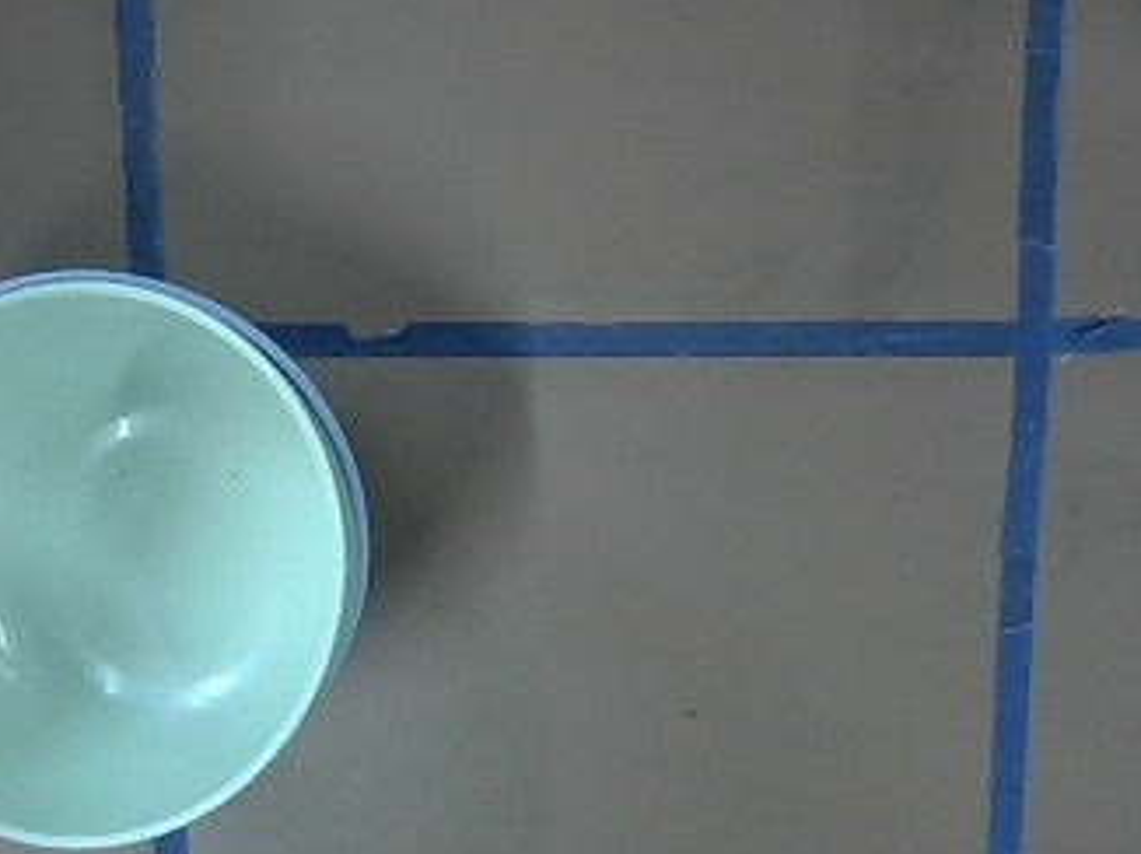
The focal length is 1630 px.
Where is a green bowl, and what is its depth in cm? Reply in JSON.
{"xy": [96, 540], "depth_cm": 44.9}
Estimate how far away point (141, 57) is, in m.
0.43
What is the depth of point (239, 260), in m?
0.45
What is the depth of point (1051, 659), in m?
0.47
